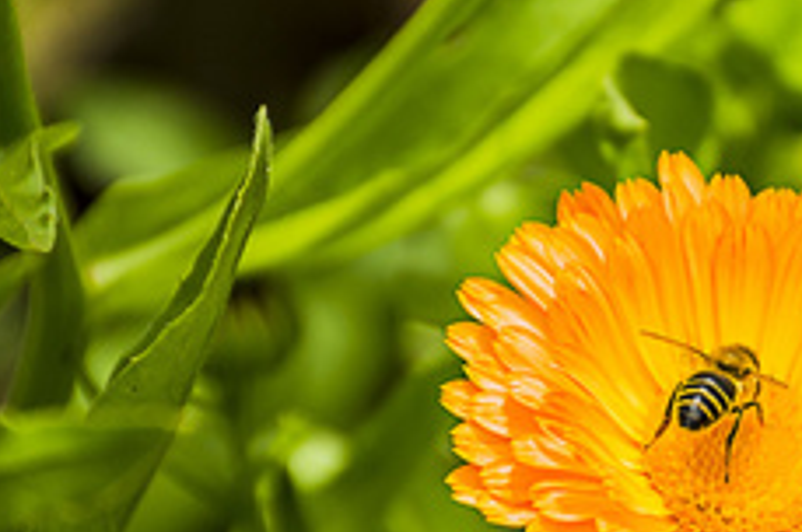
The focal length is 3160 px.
If I'm looking through this camera, how far away is the spot at column 499, row 316?
Options: 0.808 metres | 1.320 metres | 0.303 metres | 0.495 metres
Answer: 0.303 metres
Camera-to-bee range?
Options: 1.019 metres | 0.185 metres | 0.577 metres | 0.327 metres
Answer: 0.327 metres
Work out whether the spot at column 789, row 43 or the spot at column 509, row 383 is the more distant one.
Options: the spot at column 789, row 43 | the spot at column 509, row 383
Answer: the spot at column 789, row 43
For the log: distance between the bee located at column 716, row 393 and the flower center located at column 751, row 467?
Answer: 0.009 metres.
